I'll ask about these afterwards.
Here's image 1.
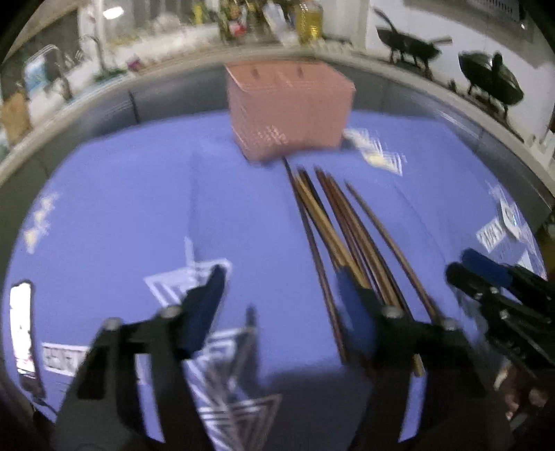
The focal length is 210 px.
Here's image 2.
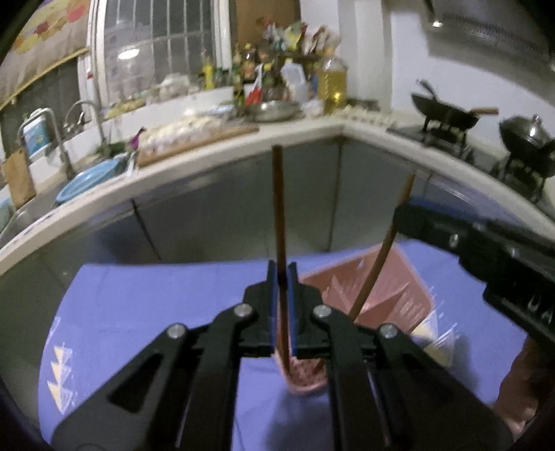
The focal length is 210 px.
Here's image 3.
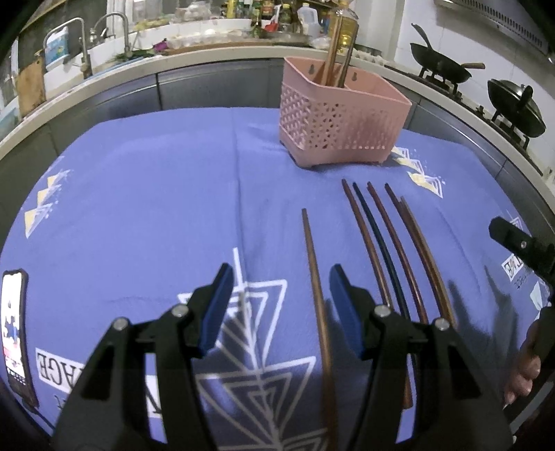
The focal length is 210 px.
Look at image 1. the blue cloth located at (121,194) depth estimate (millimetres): 227
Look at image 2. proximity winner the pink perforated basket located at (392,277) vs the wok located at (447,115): pink perforated basket
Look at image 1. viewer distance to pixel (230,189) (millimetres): 244
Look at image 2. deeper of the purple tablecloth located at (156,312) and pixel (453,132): pixel (453,132)
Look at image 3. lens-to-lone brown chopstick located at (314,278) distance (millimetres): 164
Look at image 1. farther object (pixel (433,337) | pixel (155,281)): pixel (155,281)
